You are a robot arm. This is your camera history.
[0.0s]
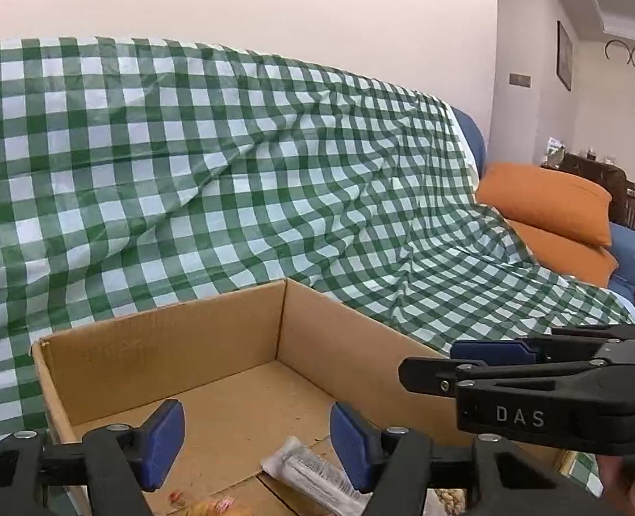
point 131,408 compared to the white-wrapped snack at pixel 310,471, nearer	the white-wrapped snack at pixel 310,471
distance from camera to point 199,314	40 centimetres
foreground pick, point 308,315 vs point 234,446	point 234,446
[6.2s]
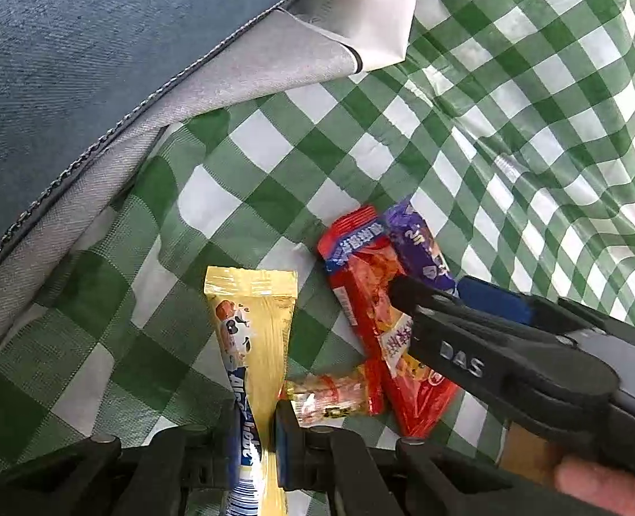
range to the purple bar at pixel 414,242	25 centimetres
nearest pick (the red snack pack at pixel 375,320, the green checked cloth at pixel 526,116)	the red snack pack
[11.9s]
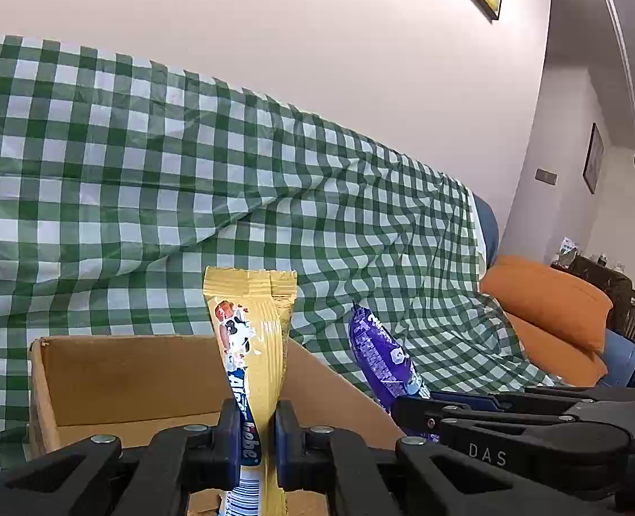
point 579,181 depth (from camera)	295 centimetres
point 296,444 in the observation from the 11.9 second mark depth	10 centimetres
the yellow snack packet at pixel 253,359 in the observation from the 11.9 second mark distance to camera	13 centimetres
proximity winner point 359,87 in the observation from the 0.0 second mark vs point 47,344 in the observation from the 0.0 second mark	point 47,344 in the observation from the 0.0 second mark
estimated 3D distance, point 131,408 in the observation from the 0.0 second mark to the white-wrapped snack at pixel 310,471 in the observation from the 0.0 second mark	19 centimetres
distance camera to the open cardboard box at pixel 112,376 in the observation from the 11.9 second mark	36 centimetres
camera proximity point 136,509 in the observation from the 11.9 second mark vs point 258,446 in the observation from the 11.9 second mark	point 136,509 in the observation from the 11.9 second mark
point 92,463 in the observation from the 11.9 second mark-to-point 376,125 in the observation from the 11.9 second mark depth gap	105 centimetres
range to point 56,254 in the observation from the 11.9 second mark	49 centimetres
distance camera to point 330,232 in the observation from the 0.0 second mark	79 centimetres
